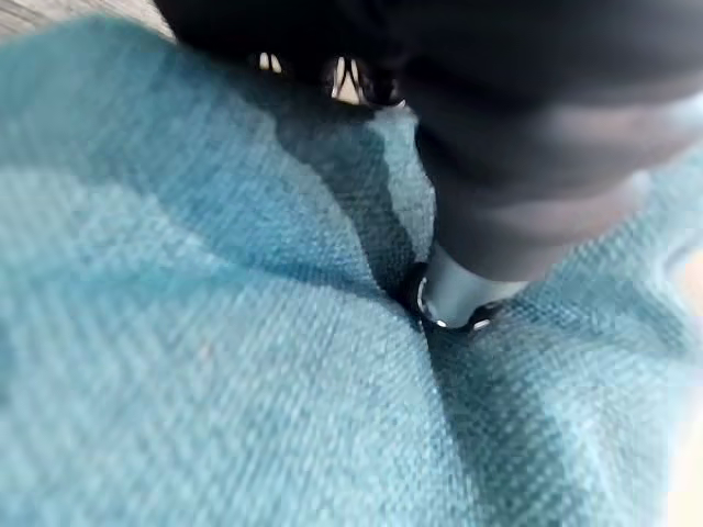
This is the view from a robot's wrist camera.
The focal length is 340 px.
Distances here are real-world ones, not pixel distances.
What's the as-the-crow-flies distance from point (549,148) to point (308,425)? Tell me briefly.
Answer: About 6.0 cm, straight-line.
What depth does the camera see point (546,35) at? Answer in a sentence.
Answer: It's about 4.0 cm away.
Calculate the distance from point (546,35) to point (82,174). Tell me briefly.
Answer: ~7.6 cm
how far away is point (242,60) from the camera in this shot
Tell me briefly.
Answer: Close to 8.6 cm.
camera to point (411,147) distance pls
Tell me briefly.
Answer: Maybe 9.2 cm.
Estimate the distance between the camera and point (308,425). Tell me briefly.
Answer: Close to 6.3 cm.
Find the distance between point (82,174) and the camera. Answer in a sentence.
Answer: The depth is 6.2 cm.
Is point (549,148) at a shallower depth than point (296,327)? Write 1 for yes and 0 for no.
Answer: 1
